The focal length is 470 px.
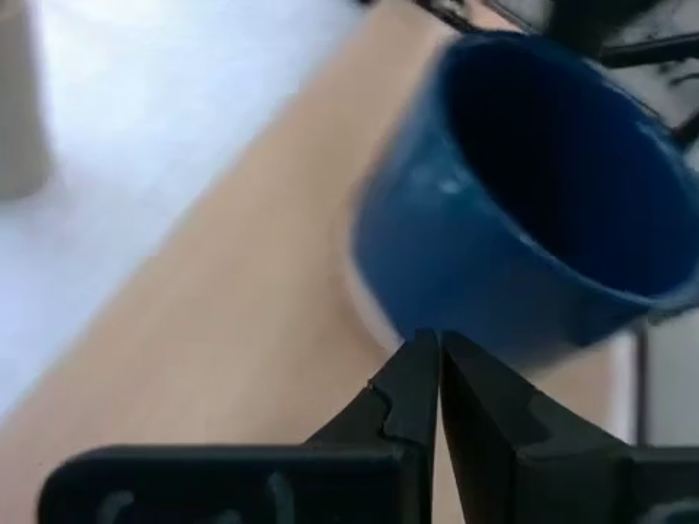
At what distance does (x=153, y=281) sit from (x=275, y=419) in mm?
62

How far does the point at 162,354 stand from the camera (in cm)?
15.4

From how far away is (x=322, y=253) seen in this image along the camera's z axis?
7.63 inches

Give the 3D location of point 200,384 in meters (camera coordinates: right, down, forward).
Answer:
(-0.047, 0.039, 0.154)

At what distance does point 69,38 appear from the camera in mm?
397

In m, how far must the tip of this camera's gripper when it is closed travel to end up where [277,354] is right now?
0.076

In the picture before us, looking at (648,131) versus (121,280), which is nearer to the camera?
(648,131)

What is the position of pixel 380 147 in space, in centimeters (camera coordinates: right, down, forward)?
(1.6, -5.7, 23.7)

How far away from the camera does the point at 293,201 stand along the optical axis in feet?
0.659

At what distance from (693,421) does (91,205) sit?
2133 millimetres

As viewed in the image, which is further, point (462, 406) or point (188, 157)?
point (188, 157)

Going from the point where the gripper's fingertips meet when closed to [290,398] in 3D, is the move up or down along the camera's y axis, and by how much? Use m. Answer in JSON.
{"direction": "down", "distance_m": 0.026}

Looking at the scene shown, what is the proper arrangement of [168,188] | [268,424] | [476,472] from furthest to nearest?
[168,188], [268,424], [476,472]

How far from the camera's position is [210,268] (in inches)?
6.83

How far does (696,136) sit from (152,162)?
22.09 inches

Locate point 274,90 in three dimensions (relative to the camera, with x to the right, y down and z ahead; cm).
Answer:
(-6.8, -15.9, 44.7)

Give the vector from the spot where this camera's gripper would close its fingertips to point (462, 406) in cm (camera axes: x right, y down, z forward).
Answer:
(-0.2, 0.4, -3.0)

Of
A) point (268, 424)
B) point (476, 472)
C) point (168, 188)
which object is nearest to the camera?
point (476, 472)

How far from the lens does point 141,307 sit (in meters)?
0.159

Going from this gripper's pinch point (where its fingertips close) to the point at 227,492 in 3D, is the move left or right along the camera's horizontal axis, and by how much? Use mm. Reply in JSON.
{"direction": "left", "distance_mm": 30}

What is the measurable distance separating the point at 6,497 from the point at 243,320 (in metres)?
0.076

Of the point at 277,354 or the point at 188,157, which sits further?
the point at 188,157

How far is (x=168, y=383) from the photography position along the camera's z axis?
151 millimetres

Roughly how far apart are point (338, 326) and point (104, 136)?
278 mm

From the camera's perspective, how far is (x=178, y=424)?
0.480ft

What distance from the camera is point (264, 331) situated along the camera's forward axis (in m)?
0.170

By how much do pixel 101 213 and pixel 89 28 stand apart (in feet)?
0.599
